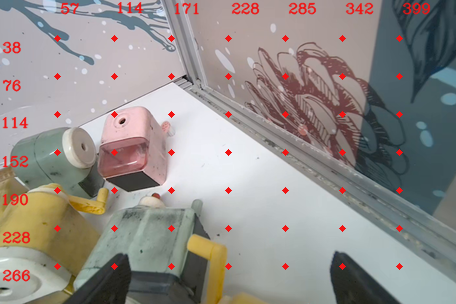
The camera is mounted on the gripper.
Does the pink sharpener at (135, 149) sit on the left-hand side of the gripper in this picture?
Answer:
Yes
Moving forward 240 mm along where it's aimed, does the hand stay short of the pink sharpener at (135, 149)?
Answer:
No
